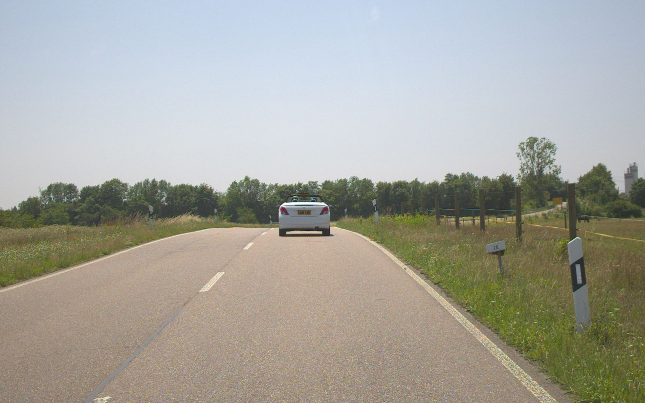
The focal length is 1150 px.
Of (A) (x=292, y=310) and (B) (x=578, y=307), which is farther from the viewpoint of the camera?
(A) (x=292, y=310)

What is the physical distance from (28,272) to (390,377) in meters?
12.1

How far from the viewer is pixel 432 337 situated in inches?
441

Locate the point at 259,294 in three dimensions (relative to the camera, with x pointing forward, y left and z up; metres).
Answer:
(15.44, 0.82, -1.29)

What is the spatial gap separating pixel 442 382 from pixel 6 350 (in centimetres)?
411

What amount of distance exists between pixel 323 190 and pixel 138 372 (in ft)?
97.0

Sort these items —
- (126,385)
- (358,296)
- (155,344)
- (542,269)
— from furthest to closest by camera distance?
(542,269) → (358,296) → (155,344) → (126,385)

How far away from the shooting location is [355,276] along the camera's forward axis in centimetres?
1822

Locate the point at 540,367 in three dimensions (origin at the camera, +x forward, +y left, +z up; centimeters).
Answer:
(933, -179, -137)

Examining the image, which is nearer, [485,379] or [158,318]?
[485,379]

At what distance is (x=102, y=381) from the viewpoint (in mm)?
8721

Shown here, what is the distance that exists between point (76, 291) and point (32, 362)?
260 inches

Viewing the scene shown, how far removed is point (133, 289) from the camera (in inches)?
642

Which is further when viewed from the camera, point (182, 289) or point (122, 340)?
point (182, 289)

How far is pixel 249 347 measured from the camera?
10.4m

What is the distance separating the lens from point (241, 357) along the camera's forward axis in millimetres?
9807

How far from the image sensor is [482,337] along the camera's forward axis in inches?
436

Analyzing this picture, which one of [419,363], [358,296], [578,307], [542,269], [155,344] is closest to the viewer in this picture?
[419,363]

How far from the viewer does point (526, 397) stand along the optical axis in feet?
26.5

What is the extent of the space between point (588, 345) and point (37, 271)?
42.3ft

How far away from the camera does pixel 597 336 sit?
1013 centimetres

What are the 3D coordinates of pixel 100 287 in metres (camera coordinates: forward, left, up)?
(16.85, 3.21, -1.31)

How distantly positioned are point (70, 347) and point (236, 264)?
10393 mm
